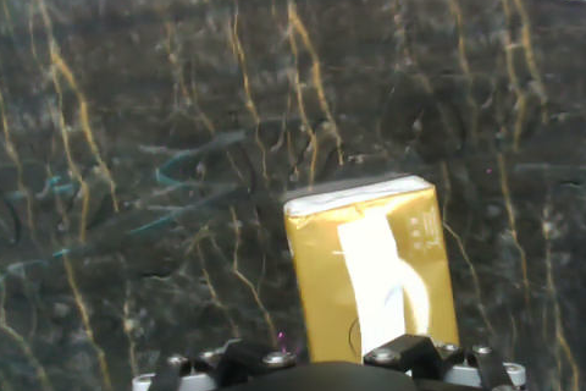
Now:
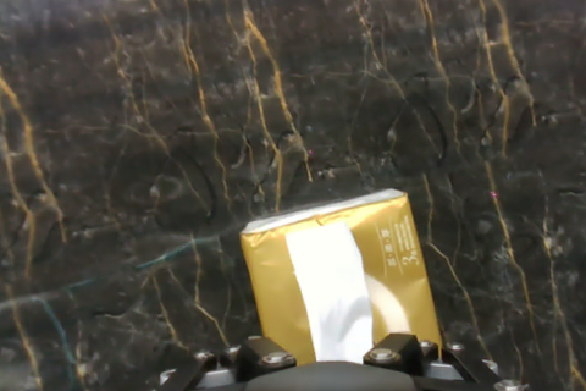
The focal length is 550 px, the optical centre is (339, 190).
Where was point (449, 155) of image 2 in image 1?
[467, 147]
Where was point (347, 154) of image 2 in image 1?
[375, 142]
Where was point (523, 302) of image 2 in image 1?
[520, 278]
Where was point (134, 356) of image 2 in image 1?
[178, 313]
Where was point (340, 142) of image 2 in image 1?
[370, 130]
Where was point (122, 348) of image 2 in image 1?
[167, 306]
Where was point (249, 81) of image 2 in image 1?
[290, 71]
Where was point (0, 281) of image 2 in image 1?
[56, 244]
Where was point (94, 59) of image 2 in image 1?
[147, 44]
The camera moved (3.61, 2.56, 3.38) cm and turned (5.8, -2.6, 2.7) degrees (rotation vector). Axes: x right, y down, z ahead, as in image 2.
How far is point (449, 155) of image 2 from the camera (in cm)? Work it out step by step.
Match in image 1: (467, 147)
Lens distortion: small
Corrected for the turn = (467, 147) rotated by (-5.8, 2.6, -2.7) degrees = (492, 196)
Disparity in x = 492 − 449 = 43 px
Pixels from centre = 492 − 339 = 153 px
Depth = (focal length × move right − pixels from centre × move ahead) / disparity = (550 × 3.61 − 153 × 3.38) / 43 = (1985.5 − 517.14) / 43 = 1468.36 / 43 = 34.1 cm
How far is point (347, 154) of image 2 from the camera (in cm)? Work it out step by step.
Match in image 1: (375, 142)
Lens distortion: small
Corrected for the turn = (375, 142) rotated by (-5.8, 2.6, -2.7) degrees = (399, 195)
Disparity in x = 399 − 347 = 52 px
Pixels from centre = 399 − 339 = 60 px
Depth = (focal length × move right − pixels from centre × move ahead) / disparity = (550 × 3.61 − 60 × 3.38) / 52 = (1985.5 − 202.8) / 52 = 1782.7 / 52 = 34.3 cm
